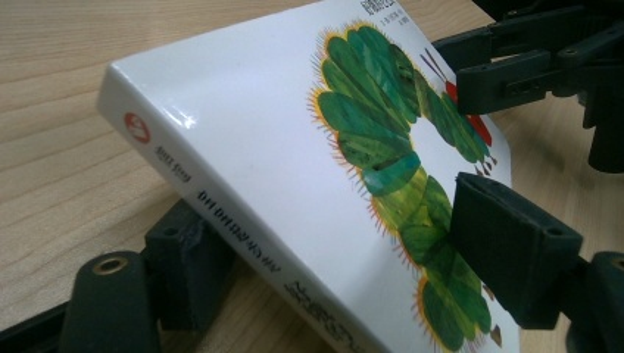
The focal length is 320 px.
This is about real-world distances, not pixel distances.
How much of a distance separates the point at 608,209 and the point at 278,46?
291mm

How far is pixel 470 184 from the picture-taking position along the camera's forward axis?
3.29 inches

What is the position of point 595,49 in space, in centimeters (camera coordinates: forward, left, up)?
(13.8, -12.4, 5.5)

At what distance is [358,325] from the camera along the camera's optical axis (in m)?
0.061

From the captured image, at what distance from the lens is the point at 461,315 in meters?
0.082

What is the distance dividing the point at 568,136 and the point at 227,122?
0.347 meters

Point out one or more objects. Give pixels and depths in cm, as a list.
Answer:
- book (280, 147): 6.8 cm

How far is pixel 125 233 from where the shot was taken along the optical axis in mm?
91

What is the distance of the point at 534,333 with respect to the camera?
13.7 centimetres

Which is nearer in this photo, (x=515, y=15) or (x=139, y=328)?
(x=139, y=328)

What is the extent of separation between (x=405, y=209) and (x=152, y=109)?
6.4 cm

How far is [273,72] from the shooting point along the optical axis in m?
0.076

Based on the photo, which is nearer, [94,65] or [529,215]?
[529,215]

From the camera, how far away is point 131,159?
10.3 centimetres

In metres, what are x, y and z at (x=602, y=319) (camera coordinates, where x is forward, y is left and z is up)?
(0.050, -0.046, -0.023)

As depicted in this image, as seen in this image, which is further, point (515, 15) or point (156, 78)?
point (515, 15)

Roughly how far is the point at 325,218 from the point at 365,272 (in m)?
0.014

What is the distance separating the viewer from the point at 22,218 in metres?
0.082
